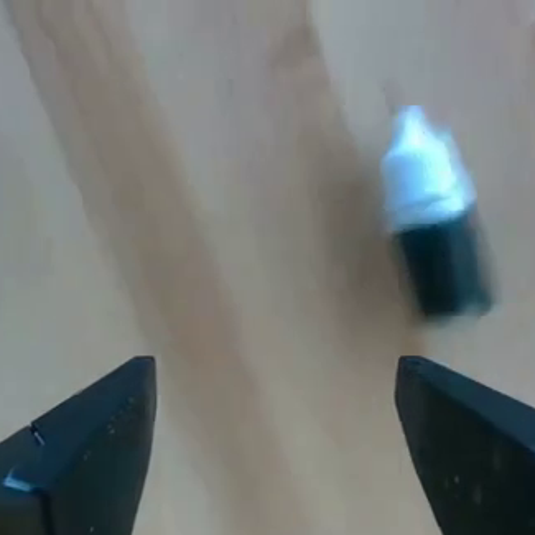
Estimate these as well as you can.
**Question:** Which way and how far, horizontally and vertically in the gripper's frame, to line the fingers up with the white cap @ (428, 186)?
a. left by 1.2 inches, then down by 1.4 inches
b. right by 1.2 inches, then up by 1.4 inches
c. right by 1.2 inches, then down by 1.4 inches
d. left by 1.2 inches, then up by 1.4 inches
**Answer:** b.

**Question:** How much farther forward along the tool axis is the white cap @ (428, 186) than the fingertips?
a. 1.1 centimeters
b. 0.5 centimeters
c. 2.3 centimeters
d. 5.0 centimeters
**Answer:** c.

